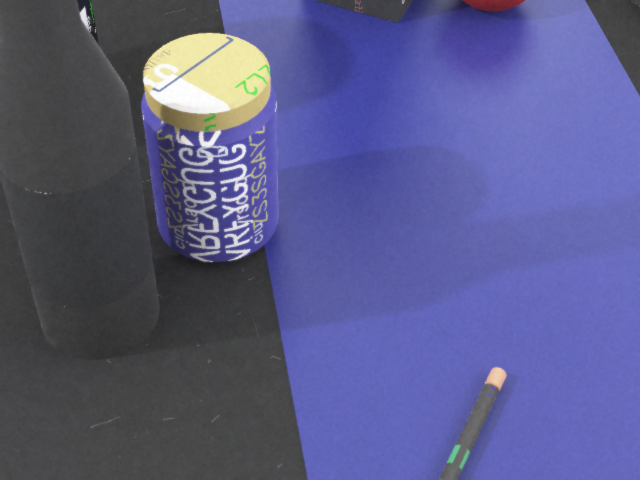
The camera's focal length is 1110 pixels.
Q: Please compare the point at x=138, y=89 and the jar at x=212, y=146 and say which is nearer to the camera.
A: the jar at x=212, y=146
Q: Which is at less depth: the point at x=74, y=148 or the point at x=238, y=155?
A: the point at x=74, y=148
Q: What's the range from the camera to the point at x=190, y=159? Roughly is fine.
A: 531 millimeters
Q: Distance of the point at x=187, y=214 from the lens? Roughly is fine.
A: 560 millimeters
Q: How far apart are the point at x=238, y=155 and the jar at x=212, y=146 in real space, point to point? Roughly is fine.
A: 15 millimeters
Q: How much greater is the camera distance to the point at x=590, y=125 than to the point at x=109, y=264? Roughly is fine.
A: 169 millimeters
